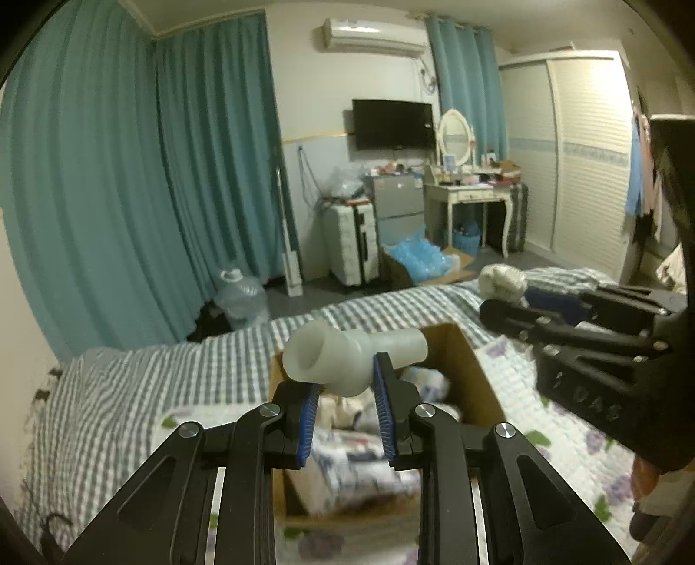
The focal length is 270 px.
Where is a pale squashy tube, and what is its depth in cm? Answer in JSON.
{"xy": [322, 353], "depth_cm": 9.2}
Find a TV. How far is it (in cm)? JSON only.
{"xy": [385, 124], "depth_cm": 179.8}
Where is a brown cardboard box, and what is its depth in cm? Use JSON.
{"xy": [396, 273], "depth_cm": 172.4}
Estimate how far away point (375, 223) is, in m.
1.775
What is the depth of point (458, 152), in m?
2.037
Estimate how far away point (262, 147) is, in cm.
176.5
